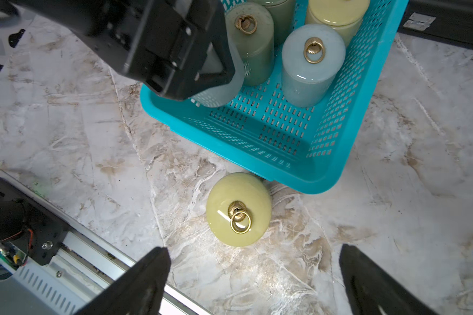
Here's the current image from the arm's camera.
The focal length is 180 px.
If this image were rotated 180 degrees, which side of the gripper would the canister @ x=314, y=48 be on, left or right? Answer: Left
Rotate the picture 90 degrees clockwise: which edge, top or bottom, is the black case @ x=451, y=9 now closer to? Answer: Bottom
If the canister slid sideways at a constant speed, which way, left or right, would get it out of the photo later? Answer: Left
